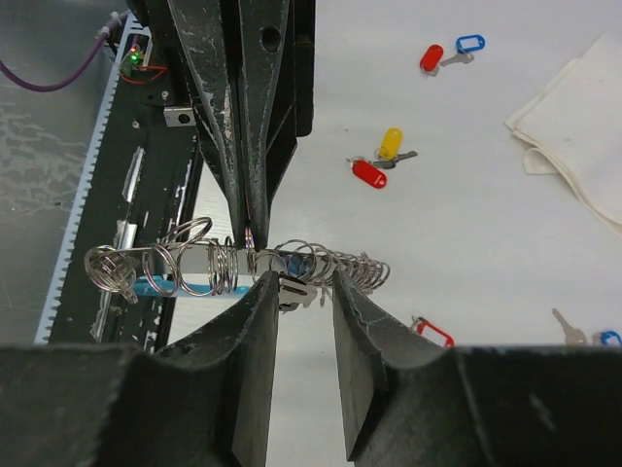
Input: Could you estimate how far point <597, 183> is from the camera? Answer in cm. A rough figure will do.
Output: 49 centimetres.
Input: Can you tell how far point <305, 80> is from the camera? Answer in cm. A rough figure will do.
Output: 19 centimetres.
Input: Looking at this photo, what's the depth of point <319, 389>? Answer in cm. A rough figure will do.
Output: 42 centimetres.
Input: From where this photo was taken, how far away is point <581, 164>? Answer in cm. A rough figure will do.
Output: 49 centimetres.
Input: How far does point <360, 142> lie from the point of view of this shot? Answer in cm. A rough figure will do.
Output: 50 centimetres.
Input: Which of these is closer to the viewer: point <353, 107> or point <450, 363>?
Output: Point <450, 363>.
